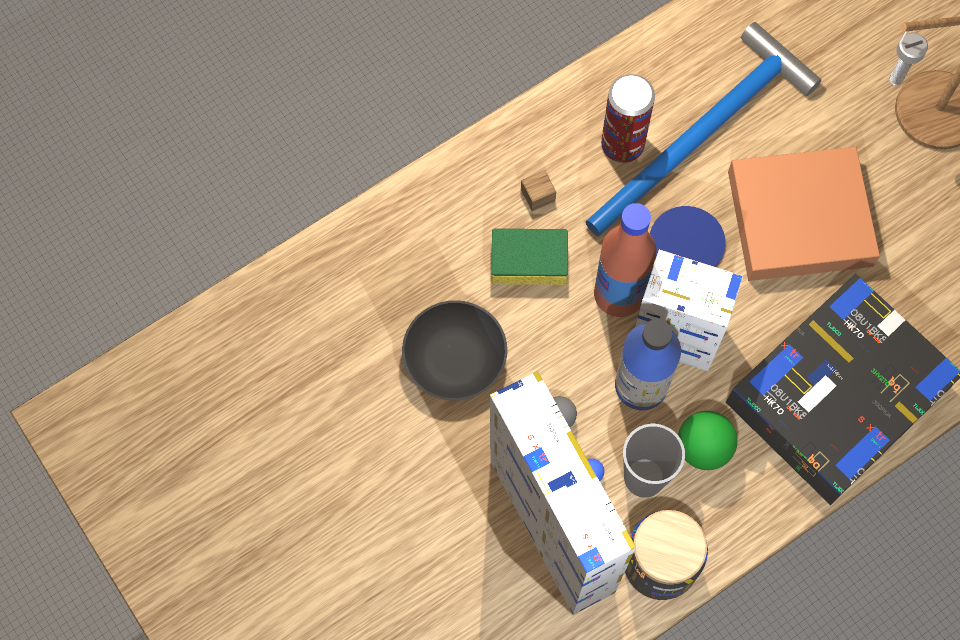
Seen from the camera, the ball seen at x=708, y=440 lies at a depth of 1.7 meters.
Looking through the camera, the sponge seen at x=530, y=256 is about 1.8 meters away.
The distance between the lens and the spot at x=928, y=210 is 1.9 meters.
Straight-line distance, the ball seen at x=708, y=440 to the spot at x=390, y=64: 1.4 meters.
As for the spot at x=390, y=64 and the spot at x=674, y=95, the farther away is the spot at x=390, y=64.
